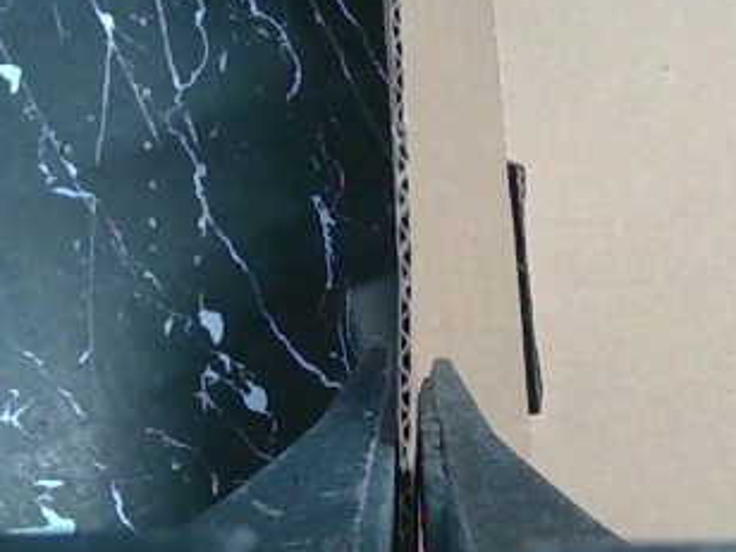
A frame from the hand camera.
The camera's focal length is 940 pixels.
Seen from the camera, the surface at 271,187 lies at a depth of 26.1cm.
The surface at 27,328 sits 22.7cm from the camera.
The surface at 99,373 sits 22.9cm from the camera.
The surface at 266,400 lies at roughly 24.2cm from the camera.
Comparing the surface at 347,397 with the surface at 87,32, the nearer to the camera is the surface at 347,397.
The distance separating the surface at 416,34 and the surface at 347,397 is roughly 8.8cm.
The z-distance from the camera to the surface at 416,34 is 18.2cm.
